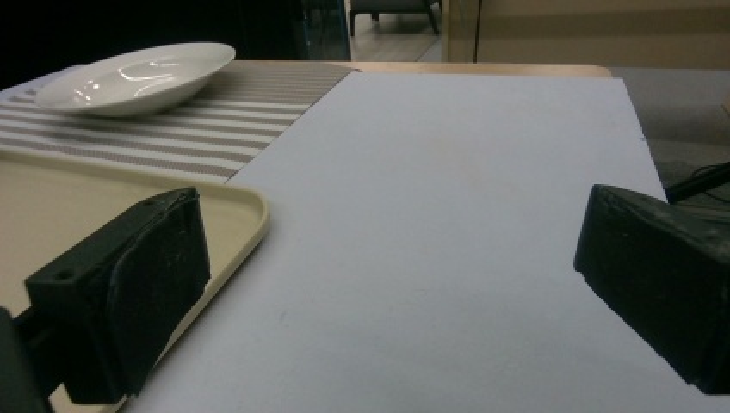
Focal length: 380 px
From where the picture was taken, the plate @ (138, 78) is about 48.4cm away.
Looking through the camera, pixel (222, 184) is about 25.6cm away.
Pixel (376, 61) is at a depth of 276.2cm.
Depth-wise, pixel (191, 140) exceeds pixel (360, 155) by 5.4cm.
Between pixel (255, 169) and pixel (112, 384), the greater distance from the camera belongs to pixel (255, 169).
Pixel (692, 262) is at a depth of 6.3cm.
The direct distance between the plate @ (138, 78) and pixel (692, 262) works out to 57.4cm.
